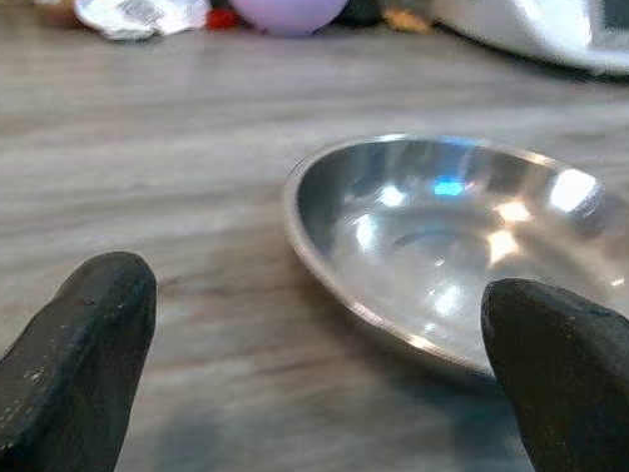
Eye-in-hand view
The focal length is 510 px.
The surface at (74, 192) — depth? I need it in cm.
22.8

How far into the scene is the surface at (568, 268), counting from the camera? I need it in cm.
21.8

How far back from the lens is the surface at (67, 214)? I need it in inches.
8.3

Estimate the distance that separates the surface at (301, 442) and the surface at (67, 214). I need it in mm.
143

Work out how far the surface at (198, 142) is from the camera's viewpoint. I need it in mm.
287

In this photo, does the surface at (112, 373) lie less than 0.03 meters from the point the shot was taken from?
No.

